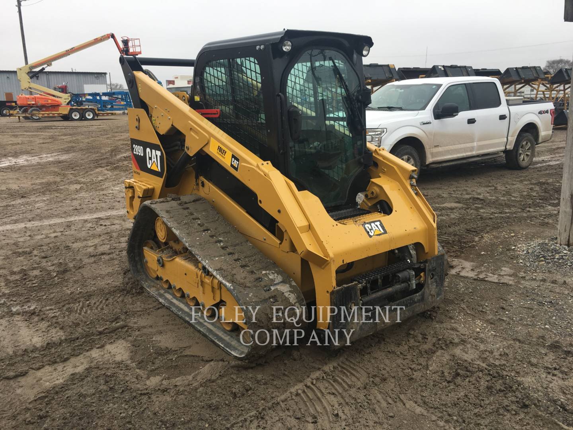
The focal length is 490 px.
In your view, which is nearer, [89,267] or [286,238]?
[286,238]

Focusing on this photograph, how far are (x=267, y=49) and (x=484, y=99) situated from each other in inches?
288

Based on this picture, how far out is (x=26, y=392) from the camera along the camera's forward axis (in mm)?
3189

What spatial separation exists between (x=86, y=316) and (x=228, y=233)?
153cm

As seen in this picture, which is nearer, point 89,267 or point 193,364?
point 193,364

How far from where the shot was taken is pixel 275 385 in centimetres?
320

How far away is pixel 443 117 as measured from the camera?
28.5 feet

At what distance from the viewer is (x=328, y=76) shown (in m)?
3.94

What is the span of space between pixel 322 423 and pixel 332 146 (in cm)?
213

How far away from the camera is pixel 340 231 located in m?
3.46

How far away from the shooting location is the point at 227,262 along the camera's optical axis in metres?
3.54

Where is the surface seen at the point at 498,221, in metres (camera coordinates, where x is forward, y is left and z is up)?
(6.88, -2.99, -0.09)

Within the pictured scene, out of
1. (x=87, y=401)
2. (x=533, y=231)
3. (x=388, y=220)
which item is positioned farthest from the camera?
(x=533, y=231)

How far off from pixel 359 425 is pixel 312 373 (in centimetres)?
57

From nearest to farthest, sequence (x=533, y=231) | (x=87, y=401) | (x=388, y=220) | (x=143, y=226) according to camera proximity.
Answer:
(x=87, y=401)
(x=388, y=220)
(x=143, y=226)
(x=533, y=231)

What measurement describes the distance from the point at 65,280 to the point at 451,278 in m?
3.98

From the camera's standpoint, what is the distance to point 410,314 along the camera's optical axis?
12.4ft

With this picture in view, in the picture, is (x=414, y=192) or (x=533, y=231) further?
(x=533, y=231)

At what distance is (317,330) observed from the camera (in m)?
3.41

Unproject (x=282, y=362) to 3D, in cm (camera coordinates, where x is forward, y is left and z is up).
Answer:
(347, 3, -104)

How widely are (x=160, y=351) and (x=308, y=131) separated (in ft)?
6.61

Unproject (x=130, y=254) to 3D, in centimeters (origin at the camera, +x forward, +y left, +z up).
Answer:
(481, 154, -39)

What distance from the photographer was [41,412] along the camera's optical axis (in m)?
2.97
